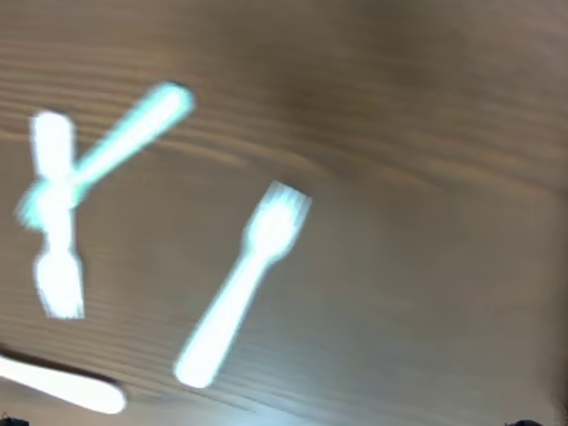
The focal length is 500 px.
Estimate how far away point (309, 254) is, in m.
0.36
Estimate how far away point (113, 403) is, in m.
0.37
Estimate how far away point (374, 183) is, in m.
0.36
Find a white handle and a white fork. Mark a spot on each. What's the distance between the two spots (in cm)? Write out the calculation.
White handle: at (203, 353), depth ≈ 36.8 cm
White fork: at (275, 225), depth ≈ 36.5 cm
Gap in the image plane ≈ 10.8 cm
Depth gap = 36.8 - 36.5 = 0.3 cm
Total distance = √(gap in the image plane² + depth gap²) = √(10.8² + 0.3²) = 10.8 cm
